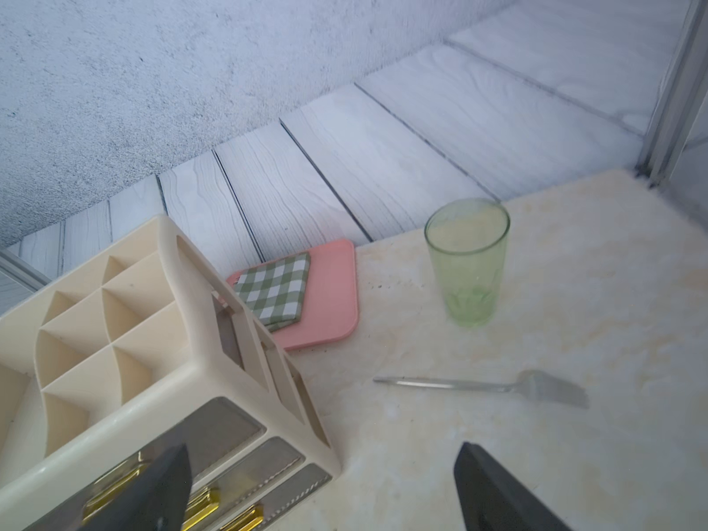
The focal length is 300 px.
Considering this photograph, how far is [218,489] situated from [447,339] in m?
0.293

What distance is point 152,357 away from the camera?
19.6 centimetres

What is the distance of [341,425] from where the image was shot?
362mm

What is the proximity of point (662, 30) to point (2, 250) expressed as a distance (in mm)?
1119

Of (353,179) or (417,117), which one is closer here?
(417,117)

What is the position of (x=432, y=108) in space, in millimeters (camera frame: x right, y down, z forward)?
(112, -213, 457)

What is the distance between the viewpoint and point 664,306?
0.341 metres

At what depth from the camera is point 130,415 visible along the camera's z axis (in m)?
0.148

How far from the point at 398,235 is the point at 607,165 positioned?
1.053 feet

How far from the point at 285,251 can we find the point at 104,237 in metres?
0.367

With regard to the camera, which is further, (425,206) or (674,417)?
(425,206)

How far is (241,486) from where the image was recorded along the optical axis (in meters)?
0.228

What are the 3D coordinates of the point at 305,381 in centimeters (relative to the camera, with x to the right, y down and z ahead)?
(-7.1, 15.4, 41.2)

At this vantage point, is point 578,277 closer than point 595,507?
No

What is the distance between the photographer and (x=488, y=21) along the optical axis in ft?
1.333

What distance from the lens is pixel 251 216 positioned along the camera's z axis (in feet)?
1.788

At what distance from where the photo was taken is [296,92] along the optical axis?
1.469 ft
